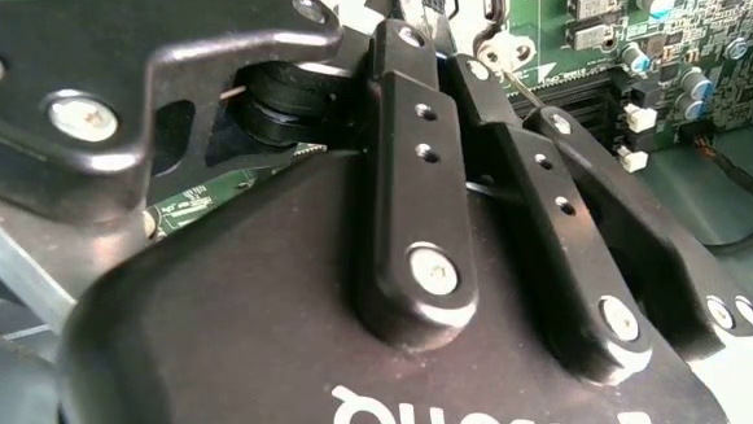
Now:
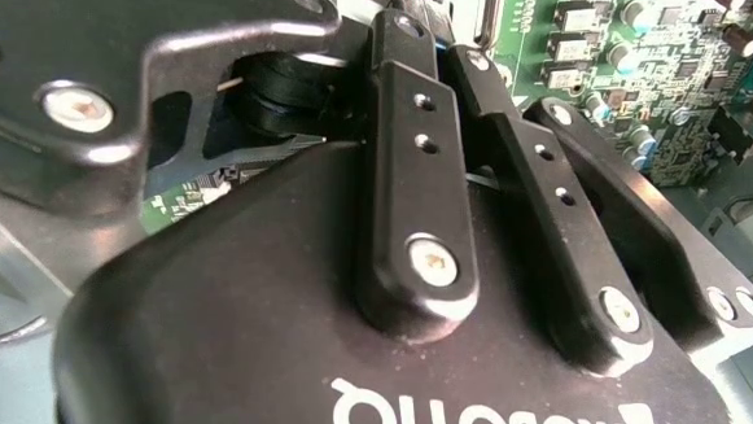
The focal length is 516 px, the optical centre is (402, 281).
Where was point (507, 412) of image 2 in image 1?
moved
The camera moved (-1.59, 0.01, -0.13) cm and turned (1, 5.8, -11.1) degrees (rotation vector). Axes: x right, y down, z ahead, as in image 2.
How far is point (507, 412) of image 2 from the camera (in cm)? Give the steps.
Same point in image 1: it moved, so can't triangulate
Estimated depth: about 7.3 cm
